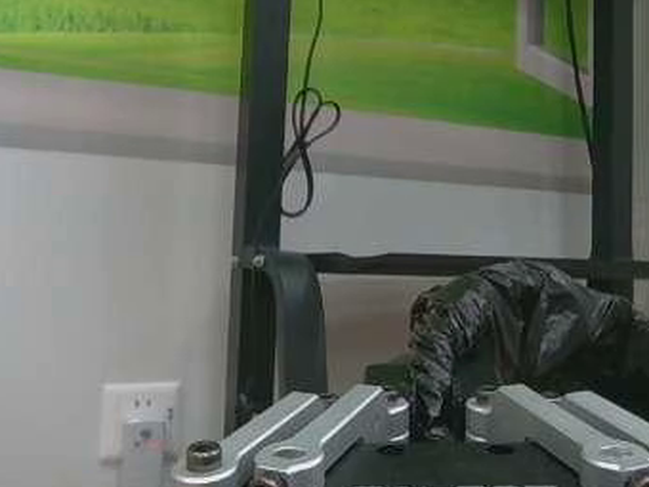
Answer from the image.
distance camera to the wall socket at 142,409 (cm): 87
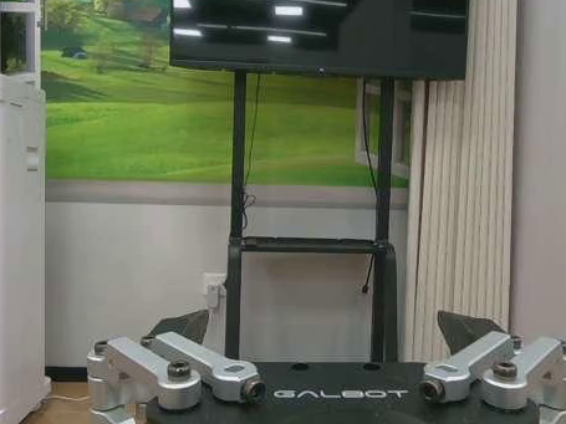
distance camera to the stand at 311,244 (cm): 160
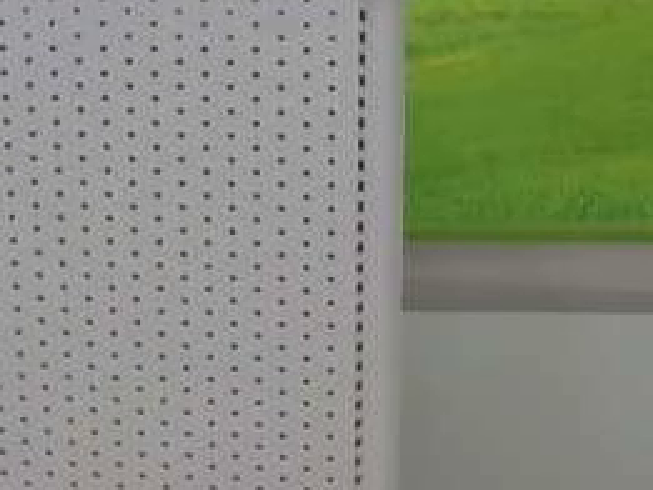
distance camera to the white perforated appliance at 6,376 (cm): 71
